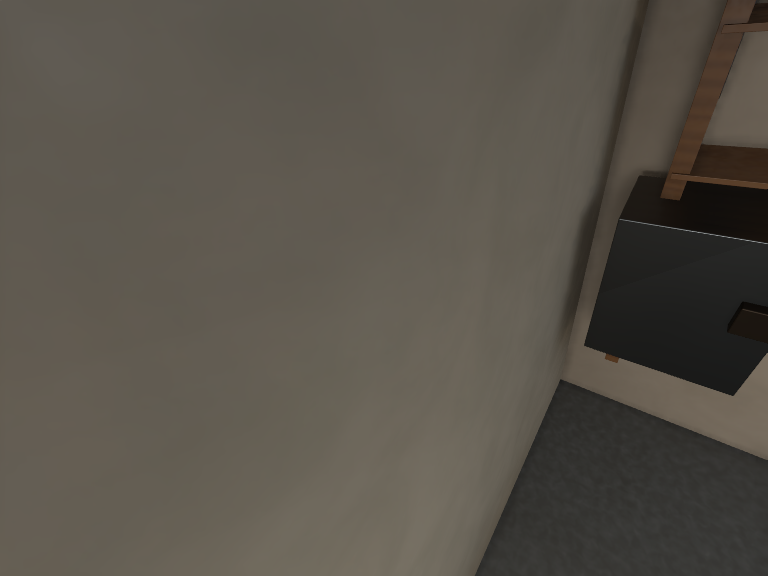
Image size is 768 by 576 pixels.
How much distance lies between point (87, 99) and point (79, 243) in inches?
2.81

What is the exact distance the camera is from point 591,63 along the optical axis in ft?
3.023

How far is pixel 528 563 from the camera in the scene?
196.8 cm

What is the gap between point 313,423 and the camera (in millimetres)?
413

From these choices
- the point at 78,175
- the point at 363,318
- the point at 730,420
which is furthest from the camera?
the point at 730,420

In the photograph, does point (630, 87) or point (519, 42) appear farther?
point (630, 87)

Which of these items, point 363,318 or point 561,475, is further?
point 561,475

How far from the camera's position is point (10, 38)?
0.519 feet

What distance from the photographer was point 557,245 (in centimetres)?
122.9

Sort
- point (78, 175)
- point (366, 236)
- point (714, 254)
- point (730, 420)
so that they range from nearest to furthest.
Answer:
point (78, 175), point (366, 236), point (714, 254), point (730, 420)

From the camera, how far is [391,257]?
44.4cm

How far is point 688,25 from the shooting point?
4.184ft

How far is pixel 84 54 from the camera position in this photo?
0.178 metres

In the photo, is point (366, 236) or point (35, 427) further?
point (366, 236)

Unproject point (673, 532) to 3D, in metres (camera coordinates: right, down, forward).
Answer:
(1.506, 1.272, 1.964)

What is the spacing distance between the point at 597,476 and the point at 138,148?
271.5cm

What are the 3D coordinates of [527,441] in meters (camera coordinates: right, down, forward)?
(0.821, 0.878, 2.160)

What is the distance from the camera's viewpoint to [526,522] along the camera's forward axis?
210.5cm

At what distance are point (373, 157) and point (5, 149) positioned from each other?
0.263 m

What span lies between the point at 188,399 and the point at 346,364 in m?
0.185

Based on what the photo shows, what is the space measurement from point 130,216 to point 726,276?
1.635 metres

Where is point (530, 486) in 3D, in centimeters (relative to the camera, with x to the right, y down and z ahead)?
(86.8, 117.6, 223.7)

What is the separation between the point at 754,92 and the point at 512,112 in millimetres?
1300
